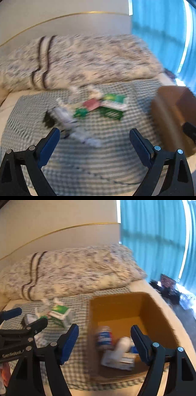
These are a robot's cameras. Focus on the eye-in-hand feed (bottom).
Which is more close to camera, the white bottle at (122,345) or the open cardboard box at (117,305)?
the white bottle
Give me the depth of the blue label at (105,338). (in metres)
0.296 metres
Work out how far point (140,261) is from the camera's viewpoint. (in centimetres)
137.8 centimetres
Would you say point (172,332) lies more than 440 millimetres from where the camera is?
no
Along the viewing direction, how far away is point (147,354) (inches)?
2.4 inches
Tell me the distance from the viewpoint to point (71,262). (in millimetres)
800 millimetres
